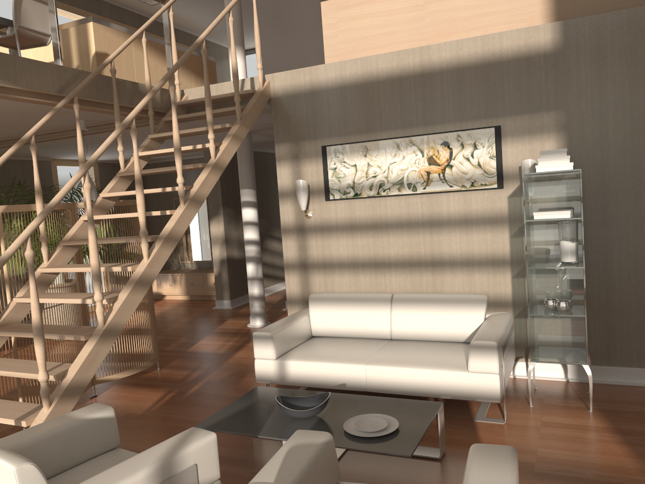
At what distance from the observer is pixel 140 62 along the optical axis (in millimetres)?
6569

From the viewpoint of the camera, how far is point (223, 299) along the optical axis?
8.35 metres

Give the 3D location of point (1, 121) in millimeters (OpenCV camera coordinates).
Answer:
(-3051, -1147, 5310)

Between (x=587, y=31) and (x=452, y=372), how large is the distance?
2.63 metres

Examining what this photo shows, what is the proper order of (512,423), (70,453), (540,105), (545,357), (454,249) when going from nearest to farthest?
(70,453), (512,423), (545,357), (540,105), (454,249)

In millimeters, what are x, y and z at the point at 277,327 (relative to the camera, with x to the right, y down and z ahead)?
(-343, 650, 4257)

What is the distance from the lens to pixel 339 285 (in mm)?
5053

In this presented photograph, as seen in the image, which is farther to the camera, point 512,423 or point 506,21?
point 506,21

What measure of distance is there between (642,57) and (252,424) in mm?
3591

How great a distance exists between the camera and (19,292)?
385 centimetres

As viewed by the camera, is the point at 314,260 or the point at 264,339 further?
the point at 314,260

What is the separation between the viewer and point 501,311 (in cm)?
448

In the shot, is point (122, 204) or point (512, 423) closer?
point (512, 423)

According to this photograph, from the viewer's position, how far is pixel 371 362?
3.84 meters

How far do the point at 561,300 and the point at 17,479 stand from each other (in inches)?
133

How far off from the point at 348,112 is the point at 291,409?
2676mm

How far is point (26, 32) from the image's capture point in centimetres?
492

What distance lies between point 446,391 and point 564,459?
775 millimetres

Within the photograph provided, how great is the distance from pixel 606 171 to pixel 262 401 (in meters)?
2.93

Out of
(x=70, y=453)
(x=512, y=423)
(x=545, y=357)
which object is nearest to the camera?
(x=70, y=453)

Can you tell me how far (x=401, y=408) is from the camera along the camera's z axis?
3.20 metres

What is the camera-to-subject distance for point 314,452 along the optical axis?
2.12 m

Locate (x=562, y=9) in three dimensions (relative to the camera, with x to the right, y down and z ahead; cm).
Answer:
(183, -178, 426)
